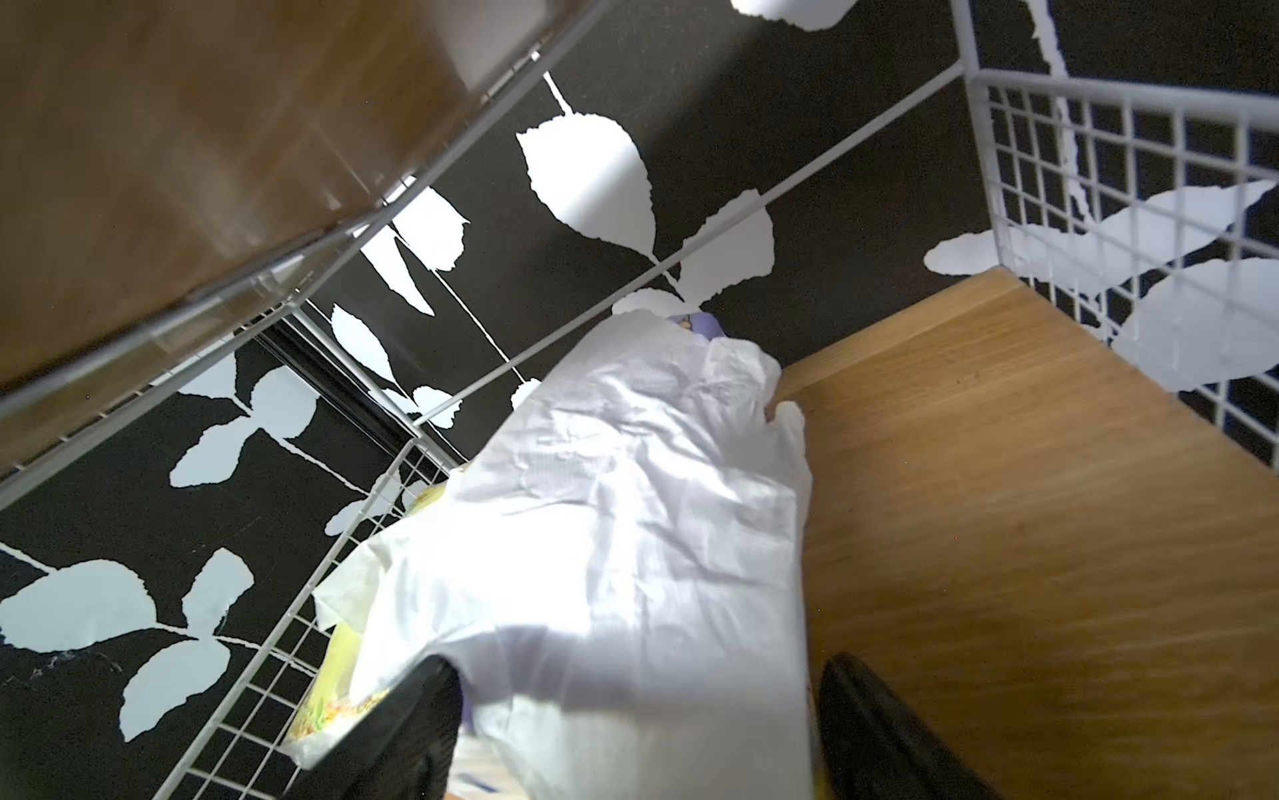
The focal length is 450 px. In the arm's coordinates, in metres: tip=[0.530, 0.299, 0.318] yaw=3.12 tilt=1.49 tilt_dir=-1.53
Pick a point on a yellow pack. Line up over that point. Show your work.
Yellow pack: at (332, 699)
Going straight down, the gripper lands at: (635, 667)
Error right in the picture ≈ -0.128 m
Error up in the picture ≈ 0.028 m (measured parallel to the ground, though from here the point appears below the landing spot)
Picture right, in the arm's axes = (cos(yaw), sin(yaw)) = (cos(3.12), sin(3.12)) = (-1.000, 0.022)
Picture up, in the arm's axes = (-sin(yaw), cos(yaw)) = (-0.022, -1.000)
Move = error right × picture right + error up × picture up = -0.128 × (-1.000, 0.022) + 0.028 × (-0.022, -1.000) = (0.127, -0.031) m
New position = tip + move = (0.530, 0.299) + (0.127, -0.031) = (0.657, 0.268) m
Distance to move = √(0.127² + (-0.031)²) = 0.131 m
Lined up before the move (within 0.02 m)? 0.131 ≥ 0.02, so no
